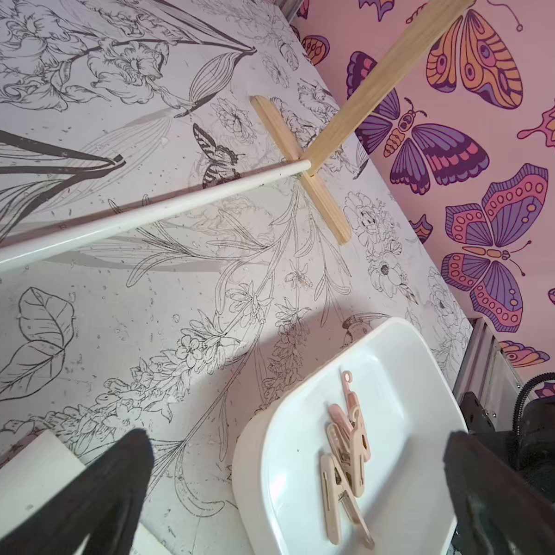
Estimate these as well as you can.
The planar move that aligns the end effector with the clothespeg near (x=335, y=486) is 1.1 inches to the right and 7.2 inches down.
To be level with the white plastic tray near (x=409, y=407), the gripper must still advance 7.7 inches.
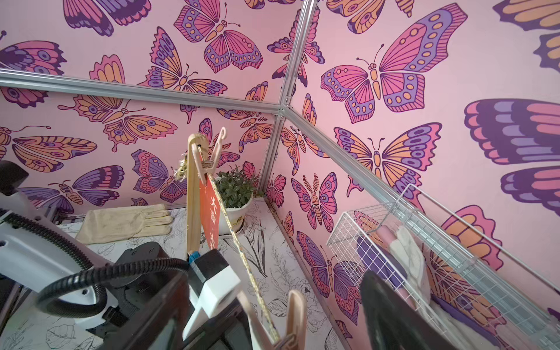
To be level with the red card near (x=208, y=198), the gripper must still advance 6.2 inches.
